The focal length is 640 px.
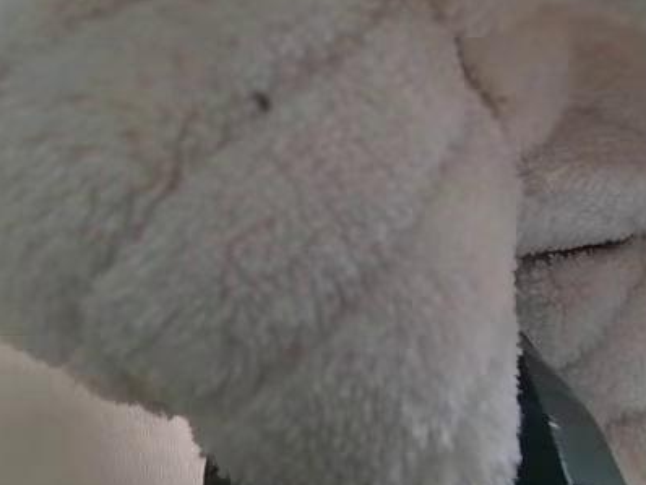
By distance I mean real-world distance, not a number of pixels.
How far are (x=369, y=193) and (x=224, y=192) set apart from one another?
1.2cm

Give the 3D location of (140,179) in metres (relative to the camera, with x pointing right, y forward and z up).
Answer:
(-0.015, 0.052, 0.005)

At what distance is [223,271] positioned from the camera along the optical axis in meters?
0.052

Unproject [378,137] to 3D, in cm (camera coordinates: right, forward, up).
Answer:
(0.5, 5.3, 0.9)

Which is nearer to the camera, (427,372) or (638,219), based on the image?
(427,372)

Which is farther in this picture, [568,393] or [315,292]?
[568,393]

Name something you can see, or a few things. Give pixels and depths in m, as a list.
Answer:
- fuzzy off-white towel (276, 201): 0.051 m

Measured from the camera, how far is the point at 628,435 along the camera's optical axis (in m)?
0.092

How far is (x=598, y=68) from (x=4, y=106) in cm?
5.8

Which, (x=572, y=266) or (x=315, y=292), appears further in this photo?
(x=572, y=266)

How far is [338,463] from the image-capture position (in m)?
0.054

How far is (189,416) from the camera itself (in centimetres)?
5.7

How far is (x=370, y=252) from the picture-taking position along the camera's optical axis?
0.172ft

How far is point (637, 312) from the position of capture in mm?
90

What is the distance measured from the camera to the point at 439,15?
0.057 metres

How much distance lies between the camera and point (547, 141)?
7.5cm
